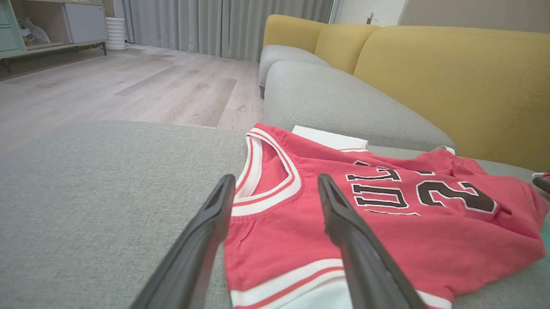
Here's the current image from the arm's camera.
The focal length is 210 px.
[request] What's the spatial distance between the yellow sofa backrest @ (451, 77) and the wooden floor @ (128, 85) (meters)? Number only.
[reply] 1.91
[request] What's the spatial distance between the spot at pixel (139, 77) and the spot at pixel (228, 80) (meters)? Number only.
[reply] 0.77
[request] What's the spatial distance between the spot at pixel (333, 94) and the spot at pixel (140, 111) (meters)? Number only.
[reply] 1.09
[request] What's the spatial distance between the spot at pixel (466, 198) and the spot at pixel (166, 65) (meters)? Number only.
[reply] 2.68
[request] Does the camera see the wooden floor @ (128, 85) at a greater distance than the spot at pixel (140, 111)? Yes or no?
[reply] Yes
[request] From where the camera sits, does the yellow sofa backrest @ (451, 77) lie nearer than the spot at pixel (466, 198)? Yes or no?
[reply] No
